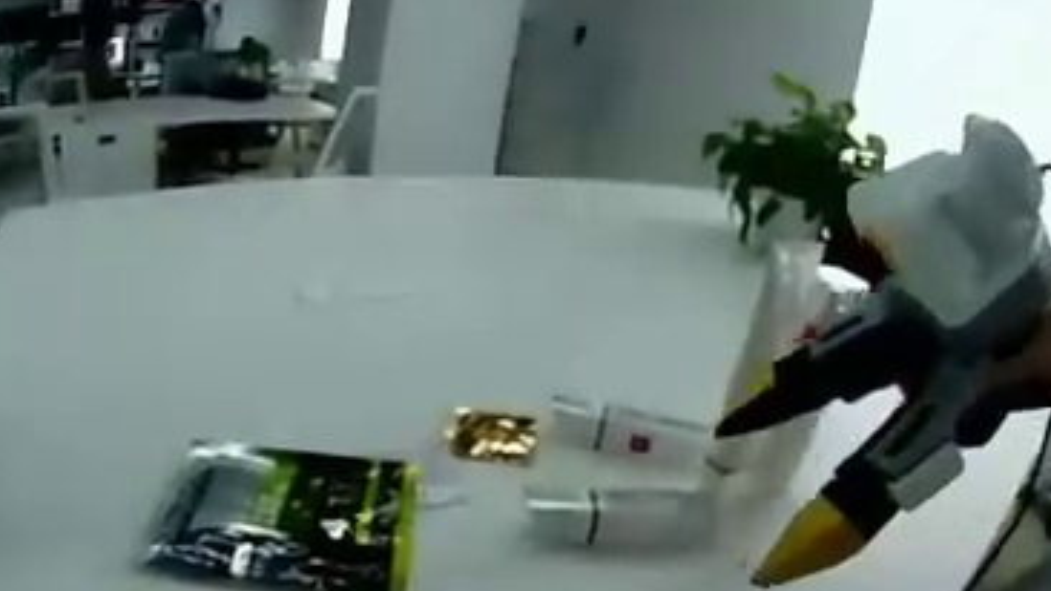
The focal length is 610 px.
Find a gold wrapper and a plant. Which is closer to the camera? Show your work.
Gold wrapper: pixel (478, 434), depth ≈ 43.9 cm
Plant: pixel (805, 159), depth ≈ 97.8 cm
Comparison: 43.9 < 97.8
Closer to the camera: gold wrapper
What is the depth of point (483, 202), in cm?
108.5
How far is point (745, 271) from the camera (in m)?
0.983
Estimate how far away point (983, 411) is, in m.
0.207
